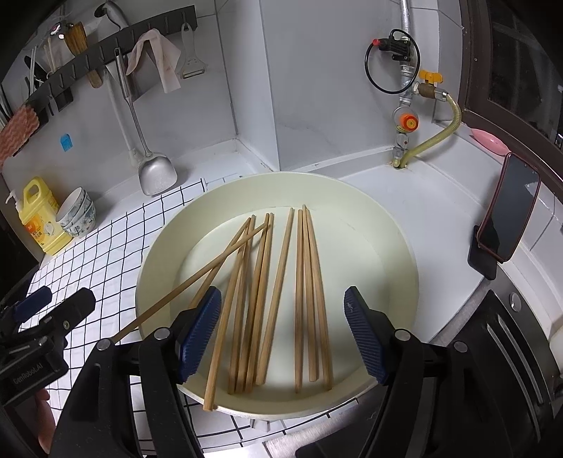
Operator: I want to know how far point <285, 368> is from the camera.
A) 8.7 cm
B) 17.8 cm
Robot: B
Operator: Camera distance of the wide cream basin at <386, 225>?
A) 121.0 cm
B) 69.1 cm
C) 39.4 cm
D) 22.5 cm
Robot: D
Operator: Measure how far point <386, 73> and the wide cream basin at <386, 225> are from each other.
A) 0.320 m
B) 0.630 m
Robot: A
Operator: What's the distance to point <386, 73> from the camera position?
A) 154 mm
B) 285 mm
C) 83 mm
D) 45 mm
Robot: B
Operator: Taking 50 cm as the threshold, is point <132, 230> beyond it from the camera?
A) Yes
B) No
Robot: B
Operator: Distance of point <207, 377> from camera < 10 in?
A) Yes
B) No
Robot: A
